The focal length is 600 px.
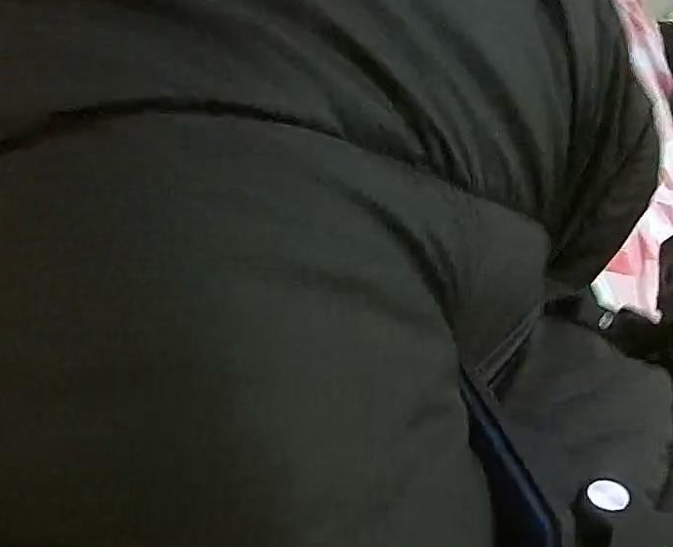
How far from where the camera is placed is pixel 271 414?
0.068 meters

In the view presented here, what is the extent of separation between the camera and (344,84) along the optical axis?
8.4 centimetres

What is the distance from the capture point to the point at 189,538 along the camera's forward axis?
0.063 metres

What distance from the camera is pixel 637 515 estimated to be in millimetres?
73

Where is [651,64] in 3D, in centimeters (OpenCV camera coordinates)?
(73.3, -44.1, 116.8)

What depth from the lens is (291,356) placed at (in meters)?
0.072

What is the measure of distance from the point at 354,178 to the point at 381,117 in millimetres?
12

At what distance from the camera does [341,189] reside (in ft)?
0.267

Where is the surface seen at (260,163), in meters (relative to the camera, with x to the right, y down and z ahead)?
(-0.010, -0.014, 0.076)

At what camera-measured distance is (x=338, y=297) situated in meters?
0.078

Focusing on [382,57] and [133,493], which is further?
[382,57]

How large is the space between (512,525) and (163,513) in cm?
5.0

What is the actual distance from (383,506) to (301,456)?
14mm

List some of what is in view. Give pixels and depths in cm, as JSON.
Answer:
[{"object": "folded black puffer jacket", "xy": [258, 122], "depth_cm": 7.7}]

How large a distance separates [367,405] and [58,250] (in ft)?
0.145

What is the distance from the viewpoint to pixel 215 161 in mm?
74
